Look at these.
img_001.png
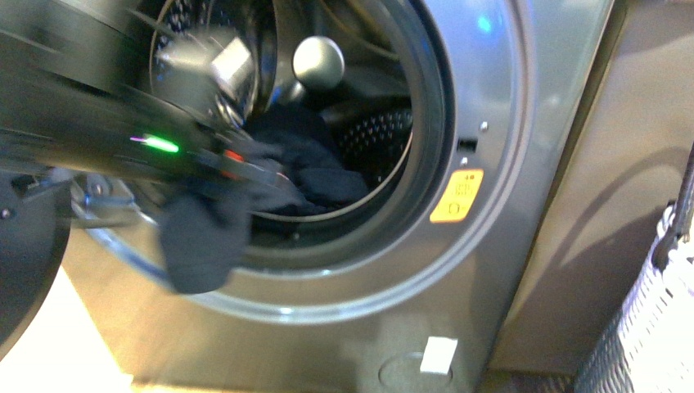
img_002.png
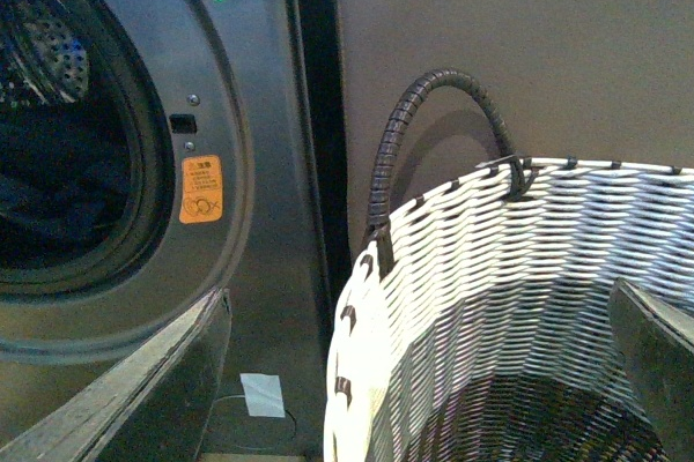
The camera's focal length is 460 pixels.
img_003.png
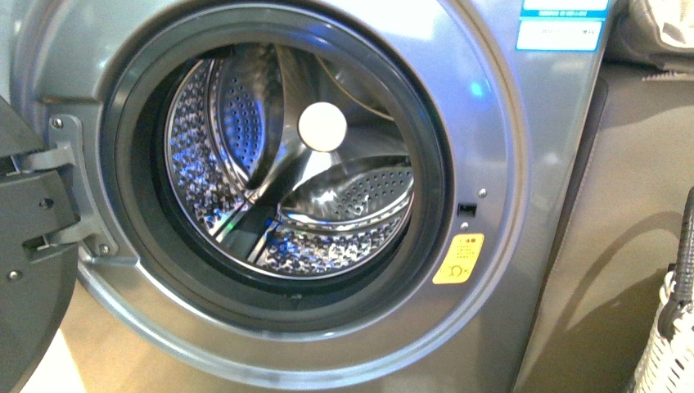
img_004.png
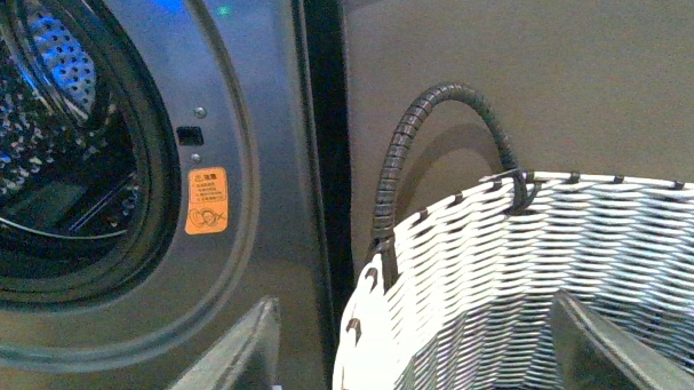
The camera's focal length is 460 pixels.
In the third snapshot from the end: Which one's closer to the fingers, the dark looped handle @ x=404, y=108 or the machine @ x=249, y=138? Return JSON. {"answer": "dark looped handle"}
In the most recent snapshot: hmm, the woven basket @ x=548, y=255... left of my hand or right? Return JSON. {"answer": "right"}
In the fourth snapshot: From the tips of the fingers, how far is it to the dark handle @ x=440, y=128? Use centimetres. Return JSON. {"answer_cm": 26.4}
